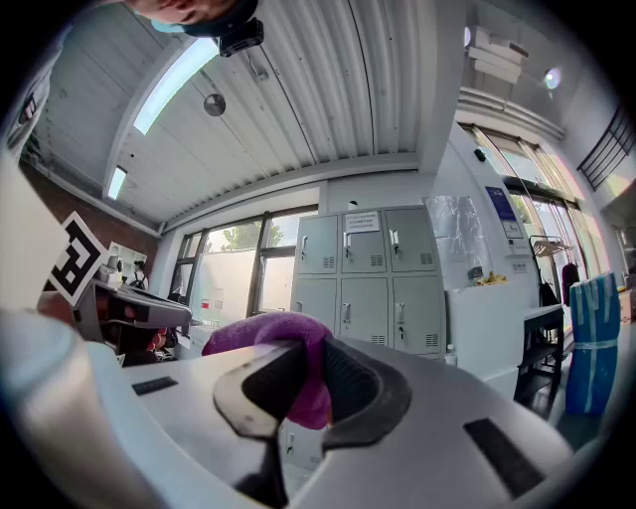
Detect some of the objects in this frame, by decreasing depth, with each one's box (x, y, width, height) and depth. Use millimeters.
- grey metal locker: [297, 216, 41, 58], 992 mm
- grey metal locker: [342, 214, 45, 59], 877 mm
- grey metal locker: [291, 278, 46, 55], 877 mm
- grey metal locker: [386, 208, 50, 64], 793 mm
- white cabinet: [291, 207, 155, 153], 790 mm
- grey metal locker: [340, 277, 49, 68], 760 mm
- grey metal locker: [393, 276, 52, 78], 667 mm

